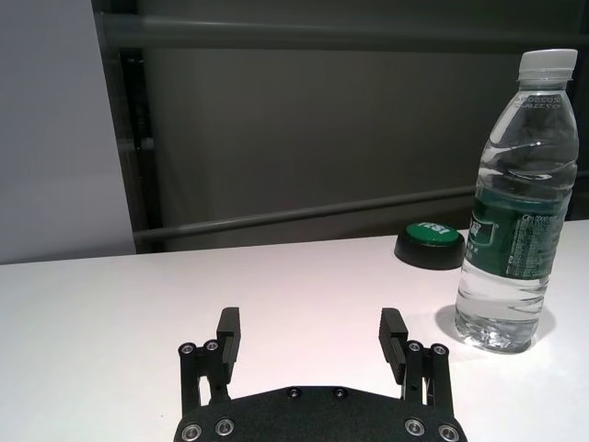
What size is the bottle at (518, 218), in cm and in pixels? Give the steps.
Real size ≈ 22.8 cm
Opposite edges: (493, 351), (550, 50)
Size in pixels = √((550 - 493)² + (351 - 50)²) = 306 px
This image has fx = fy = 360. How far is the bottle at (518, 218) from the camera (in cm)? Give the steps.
Distance from the camera = focal length × real size / size in pixels = 360 × 22.8 / 306 = 26.8 cm
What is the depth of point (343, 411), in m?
0.101
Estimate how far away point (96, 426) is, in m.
0.234
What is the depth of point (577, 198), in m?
1.010
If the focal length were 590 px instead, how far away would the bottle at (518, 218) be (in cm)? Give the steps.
Distance from the camera = focal length × real size / size in pixels = 590 × 22.8 / 306 = 44.0 cm
